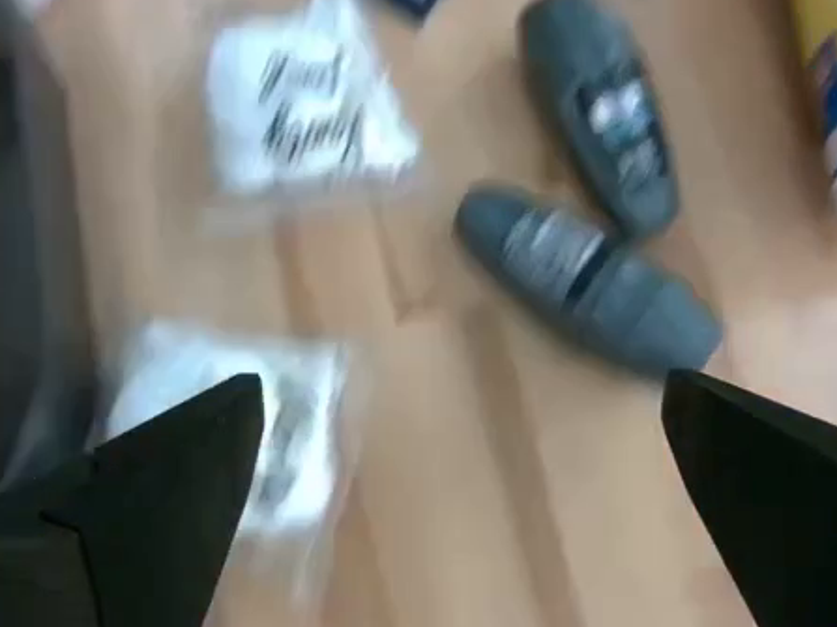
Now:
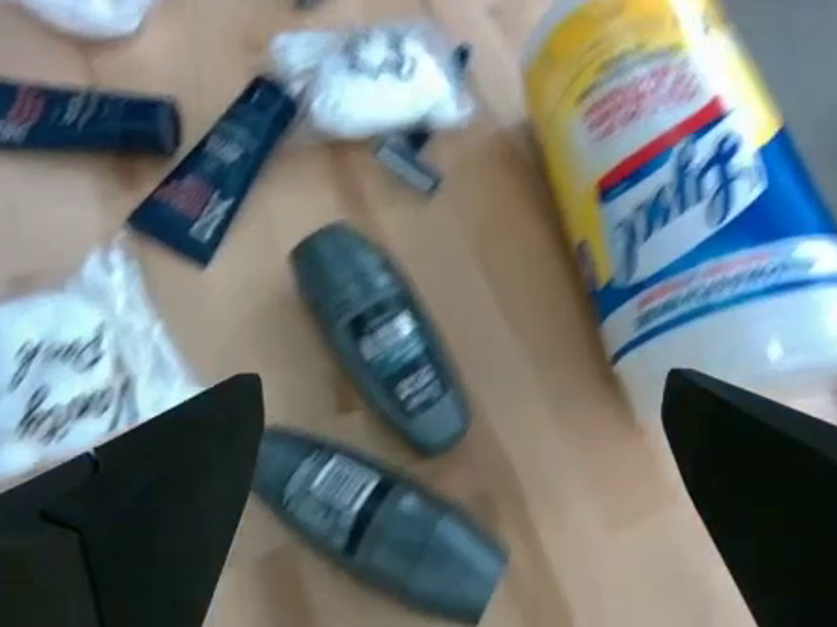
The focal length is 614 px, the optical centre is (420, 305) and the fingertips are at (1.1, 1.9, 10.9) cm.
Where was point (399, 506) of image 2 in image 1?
[620, 271]
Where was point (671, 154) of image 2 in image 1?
out of view
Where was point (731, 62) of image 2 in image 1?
out of view
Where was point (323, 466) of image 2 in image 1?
[541, 224]
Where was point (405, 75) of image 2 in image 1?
out of view
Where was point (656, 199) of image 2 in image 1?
out of view
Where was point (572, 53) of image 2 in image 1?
out of view
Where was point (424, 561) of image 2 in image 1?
[641, 326]
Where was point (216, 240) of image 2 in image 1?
out of view
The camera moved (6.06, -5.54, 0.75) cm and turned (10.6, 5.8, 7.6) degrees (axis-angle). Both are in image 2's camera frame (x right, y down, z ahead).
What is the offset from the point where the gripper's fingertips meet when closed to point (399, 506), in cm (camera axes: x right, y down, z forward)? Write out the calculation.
In image 1: (620, 271)
Lens distortion: small
Without the rotation = (620, 271) rotated by (-10.6, -5.8, -7.6) degrees = (555, 363)
Disparity in x = 555 − 399 = 156 px
Pixels from centre = 555 − 420 = 135 px
Depth = (focal length × move right − pixels from centre × move ahead) ÷ disparity = (614 × 6.06 − 135 × 0.75) ÷ 156 = (3720.84 − 101.25) ÷ 156 = 3619.59 ÷ 156 = 23.2 cm
Right of the camera = (x − centre x) × depth ÷ focal length = (399 − 420) × 23.2 ÷ 614 = -0.8 cm
Down from the camera = (y − centre y) × depth ÷ focal length = (506 − 305) × 23.2 ÷ 614 = 7.6 cm
From the fingertips = (right, down, depth) − fingertips = (-0.8, 7.6, 23.2) − (1.1, 1.9, 10.9) = (-1.9, 5.7, 12.3) cm
Would the fingertips close on that exact spot? no
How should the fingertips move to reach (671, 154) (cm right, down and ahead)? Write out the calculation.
In image 1: out of view, so can't triangulate
Depth ≈ 25.6 cm
Right of the camera = (x − centre x) × depth ÷ focal length = (671 − 420) × 25.6 ÷ 614 = 10.5 cm
Down from the camera = (y − centre y) × depth ÷ focal length = (154 − 305) × 25.6 ÷ 614 = -6.3 cm
From the fingertips = (right, down, depth) − fingertips = (10.5, -6.3, 25.6) − (1.1, 1.9, 10.9) = (9.4, -8.2, 14.7) cm
Would the fingertips close on that exact spot? no
